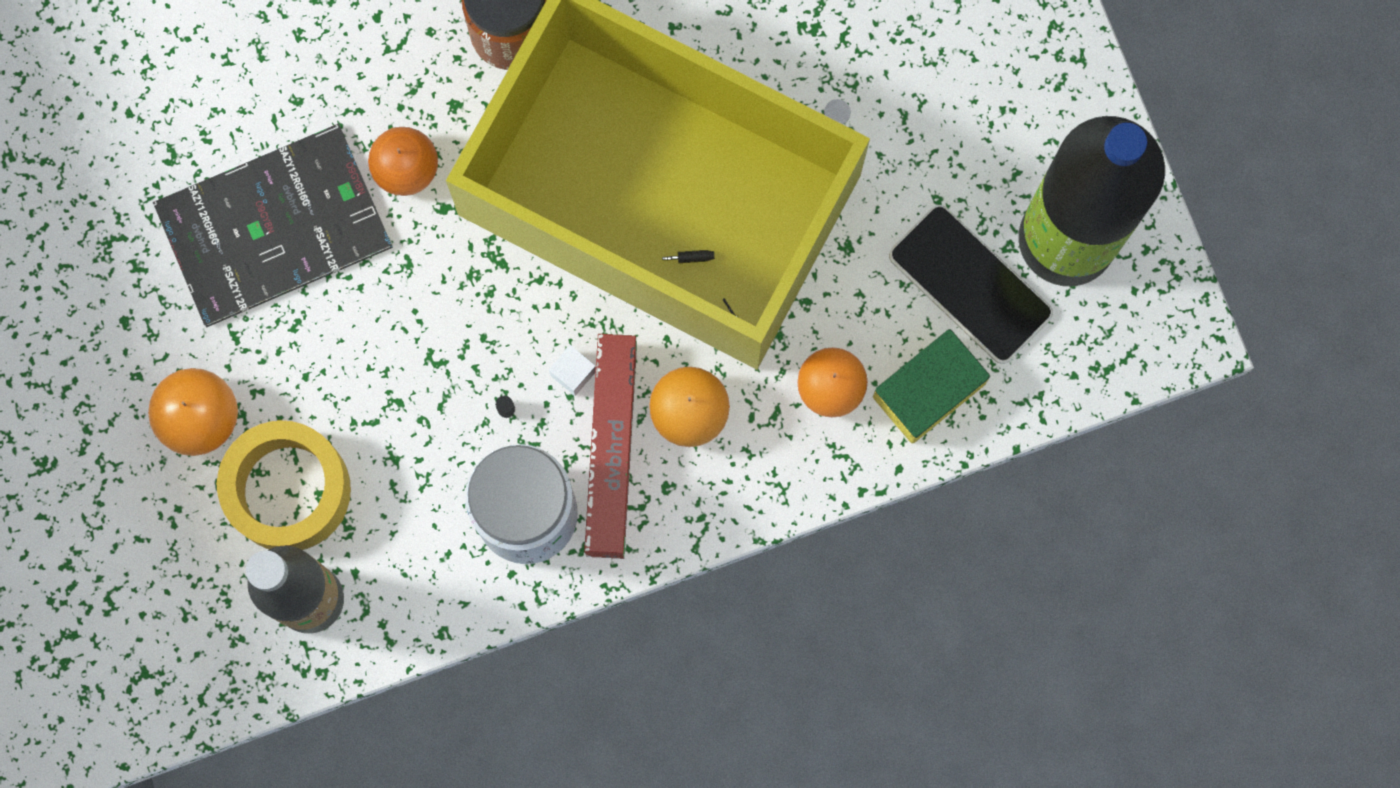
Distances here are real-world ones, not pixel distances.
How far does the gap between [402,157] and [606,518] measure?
1.189ft

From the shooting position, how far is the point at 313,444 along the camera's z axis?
2.154 meters

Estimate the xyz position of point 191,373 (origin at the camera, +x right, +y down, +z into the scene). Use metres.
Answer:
(-0.435, -0.018, 2.155)

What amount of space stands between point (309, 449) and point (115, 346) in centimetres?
20.8

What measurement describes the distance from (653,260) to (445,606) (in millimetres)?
355

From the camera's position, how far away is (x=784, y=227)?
223.6 cm

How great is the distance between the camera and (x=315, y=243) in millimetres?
2224

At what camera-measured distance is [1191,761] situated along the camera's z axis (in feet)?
9.930

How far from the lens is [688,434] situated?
2.152 metres

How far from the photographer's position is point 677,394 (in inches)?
84.56

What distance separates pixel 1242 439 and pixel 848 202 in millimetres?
1033

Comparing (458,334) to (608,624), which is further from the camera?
(608,624)

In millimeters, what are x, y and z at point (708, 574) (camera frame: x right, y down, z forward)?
(10, 220, 3065)

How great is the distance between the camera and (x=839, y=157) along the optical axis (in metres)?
2.189

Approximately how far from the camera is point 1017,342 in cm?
221.3

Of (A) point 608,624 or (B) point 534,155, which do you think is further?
(A) point 608,624
